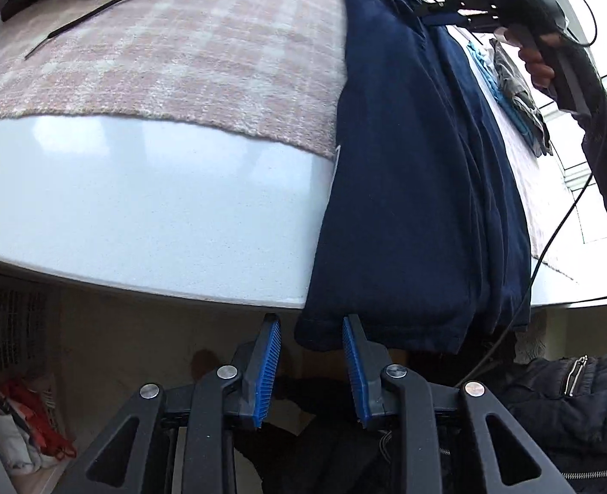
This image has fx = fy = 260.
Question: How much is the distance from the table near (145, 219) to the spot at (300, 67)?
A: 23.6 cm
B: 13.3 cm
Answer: B

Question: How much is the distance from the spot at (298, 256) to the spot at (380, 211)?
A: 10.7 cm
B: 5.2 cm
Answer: B

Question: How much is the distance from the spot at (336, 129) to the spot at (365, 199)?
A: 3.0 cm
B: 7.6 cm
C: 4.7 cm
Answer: C

